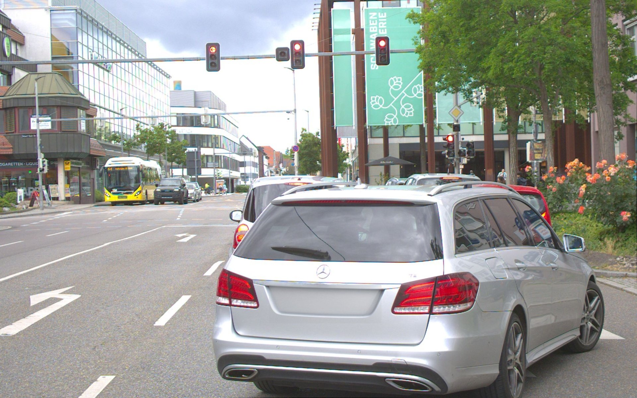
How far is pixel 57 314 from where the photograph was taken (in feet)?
41.8

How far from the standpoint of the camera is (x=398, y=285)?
6.56 metres

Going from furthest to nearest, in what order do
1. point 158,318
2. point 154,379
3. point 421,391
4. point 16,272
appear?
point 16,272 → point 158,318 → point 154,379 → point 421,391

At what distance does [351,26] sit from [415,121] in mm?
7181

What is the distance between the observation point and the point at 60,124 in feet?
259

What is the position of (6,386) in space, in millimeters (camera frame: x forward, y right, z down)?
(8470, -2309, 1417)

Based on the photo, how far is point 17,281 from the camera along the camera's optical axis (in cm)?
1678

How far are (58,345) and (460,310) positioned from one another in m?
5.18

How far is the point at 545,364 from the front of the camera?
808 centimetres

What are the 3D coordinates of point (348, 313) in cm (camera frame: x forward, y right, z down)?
(667, 19, 69)

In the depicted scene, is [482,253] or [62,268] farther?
[62,268]

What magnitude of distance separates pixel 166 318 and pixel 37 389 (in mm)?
4088

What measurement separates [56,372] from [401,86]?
2488 inches

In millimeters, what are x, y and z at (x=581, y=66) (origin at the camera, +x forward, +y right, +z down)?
(26992, 6283, -3034)

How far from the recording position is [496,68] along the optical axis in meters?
29.4

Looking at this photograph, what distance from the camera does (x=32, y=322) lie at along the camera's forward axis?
1208cm

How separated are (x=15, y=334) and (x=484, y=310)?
6045 millimetres

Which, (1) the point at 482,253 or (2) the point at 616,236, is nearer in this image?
(1) the point at 482,253

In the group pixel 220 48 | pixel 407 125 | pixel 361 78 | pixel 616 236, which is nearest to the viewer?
pixel 616 236

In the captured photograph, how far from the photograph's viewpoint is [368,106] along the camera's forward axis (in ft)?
233

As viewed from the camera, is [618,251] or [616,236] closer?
[618,251]

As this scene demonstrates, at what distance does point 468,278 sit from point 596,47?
21.7 m

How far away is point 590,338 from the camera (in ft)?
32.4
